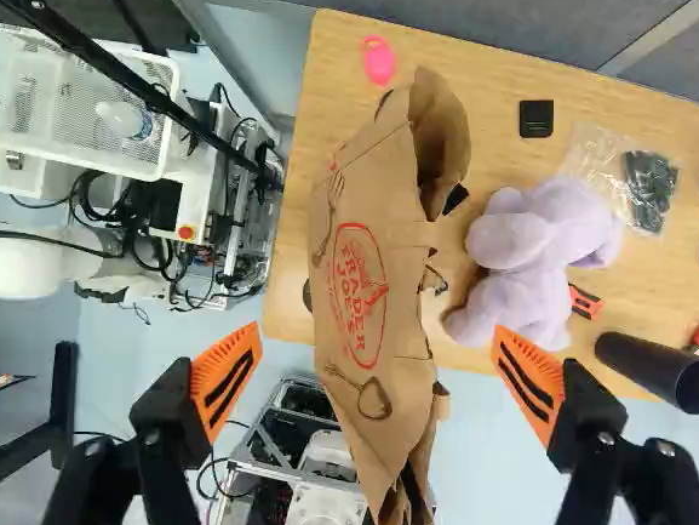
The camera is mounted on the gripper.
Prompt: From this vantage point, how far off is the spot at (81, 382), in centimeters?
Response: 137.0

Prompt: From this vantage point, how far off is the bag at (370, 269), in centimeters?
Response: 33.4

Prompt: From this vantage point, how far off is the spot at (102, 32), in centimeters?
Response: 127.7

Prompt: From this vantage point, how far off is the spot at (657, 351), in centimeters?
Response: 41.6

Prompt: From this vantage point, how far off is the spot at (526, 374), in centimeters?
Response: 13.2

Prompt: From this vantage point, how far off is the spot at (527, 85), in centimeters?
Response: 50.9

